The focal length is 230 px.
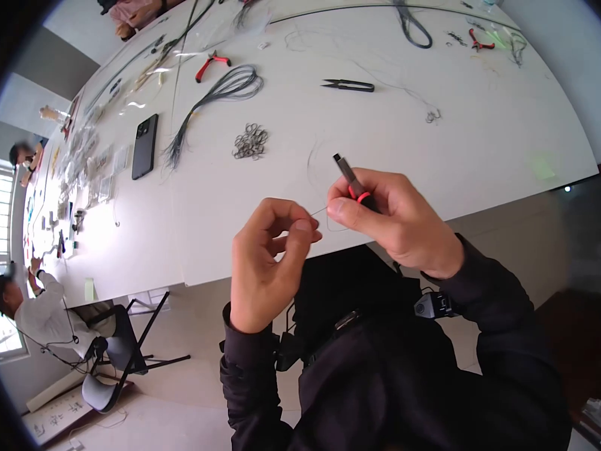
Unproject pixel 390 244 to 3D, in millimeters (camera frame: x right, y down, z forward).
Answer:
(68, 14, 165)

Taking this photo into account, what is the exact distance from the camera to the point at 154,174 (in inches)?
17.08

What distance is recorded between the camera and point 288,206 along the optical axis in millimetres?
212

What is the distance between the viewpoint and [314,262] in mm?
504

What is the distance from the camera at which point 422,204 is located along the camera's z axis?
172 millimetres

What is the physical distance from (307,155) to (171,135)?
32.5 cm

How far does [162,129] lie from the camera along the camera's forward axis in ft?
1.47

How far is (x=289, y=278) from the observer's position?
0.19m

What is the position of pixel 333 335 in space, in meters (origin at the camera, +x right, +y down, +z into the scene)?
(0.063, 0.222, 0.423)

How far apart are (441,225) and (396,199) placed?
0.04 meters

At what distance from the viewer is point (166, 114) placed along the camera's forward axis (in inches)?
17.77

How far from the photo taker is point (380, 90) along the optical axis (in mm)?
357

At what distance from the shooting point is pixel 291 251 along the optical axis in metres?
0.20

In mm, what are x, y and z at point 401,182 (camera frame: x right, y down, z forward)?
(84, -37, 179)

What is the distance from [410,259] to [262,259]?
0.12m

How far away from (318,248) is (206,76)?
48.1 cm
